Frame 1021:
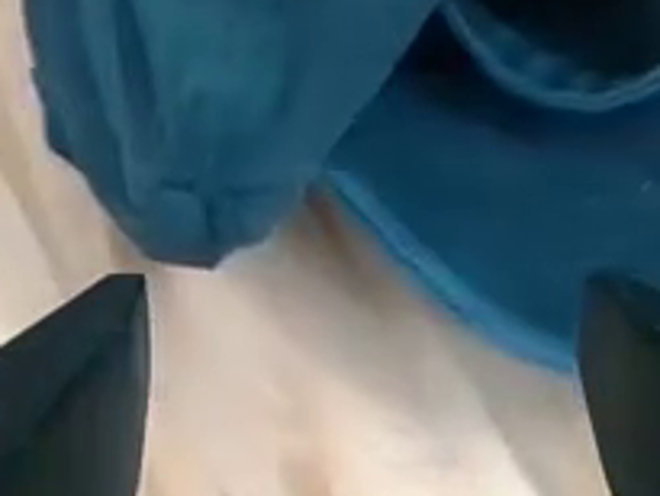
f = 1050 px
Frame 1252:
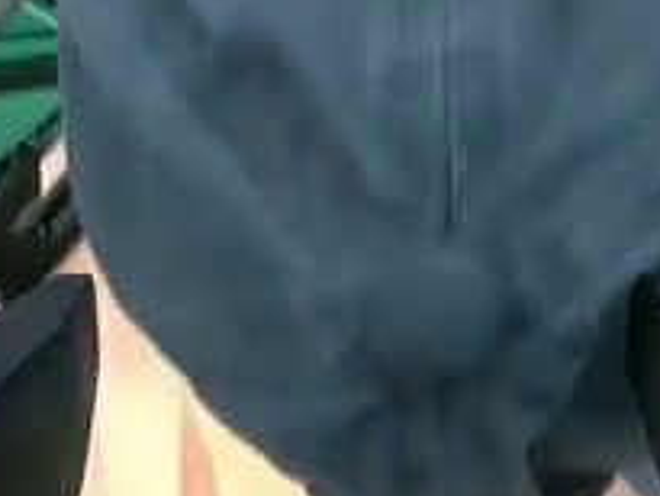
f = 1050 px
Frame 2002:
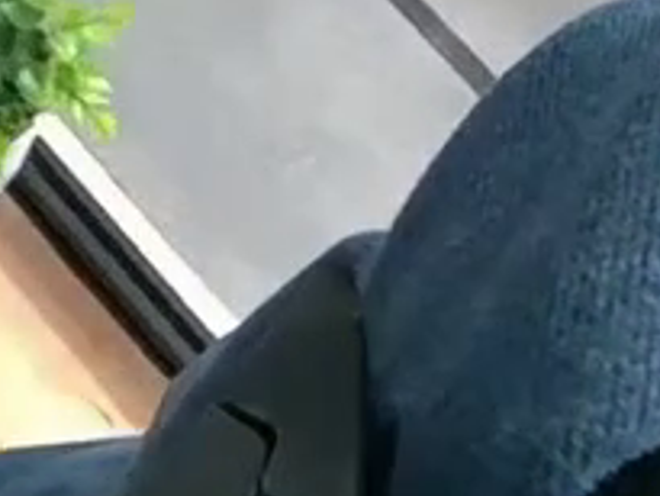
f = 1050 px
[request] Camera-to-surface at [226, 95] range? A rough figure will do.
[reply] Around 1647 mm.
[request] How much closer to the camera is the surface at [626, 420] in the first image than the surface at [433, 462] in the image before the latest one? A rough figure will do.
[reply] 25 mm.
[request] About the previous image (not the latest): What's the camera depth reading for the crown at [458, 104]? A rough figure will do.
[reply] Around 112 mm.
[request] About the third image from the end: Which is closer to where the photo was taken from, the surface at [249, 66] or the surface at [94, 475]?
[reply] The surface at [94, 475].
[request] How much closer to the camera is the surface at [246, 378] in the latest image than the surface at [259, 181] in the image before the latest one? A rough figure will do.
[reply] 38 mm.
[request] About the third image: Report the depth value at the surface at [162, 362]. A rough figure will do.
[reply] Around 440 mm.
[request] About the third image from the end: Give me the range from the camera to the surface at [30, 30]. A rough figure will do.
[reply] Around 245 mm.
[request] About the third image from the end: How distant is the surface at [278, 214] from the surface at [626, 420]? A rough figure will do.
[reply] Around 112 mm.
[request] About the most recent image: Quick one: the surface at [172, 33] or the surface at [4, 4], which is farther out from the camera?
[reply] The surface at [172, 33].
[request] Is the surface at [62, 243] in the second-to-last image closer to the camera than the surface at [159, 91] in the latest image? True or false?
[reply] True.
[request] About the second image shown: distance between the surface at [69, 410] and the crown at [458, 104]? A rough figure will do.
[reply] Around 51 mm.
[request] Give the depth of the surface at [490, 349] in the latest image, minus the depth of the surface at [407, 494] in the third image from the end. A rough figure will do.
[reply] -171 mm.
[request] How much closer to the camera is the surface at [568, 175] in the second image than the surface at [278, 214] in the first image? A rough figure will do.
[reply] 87 mm.
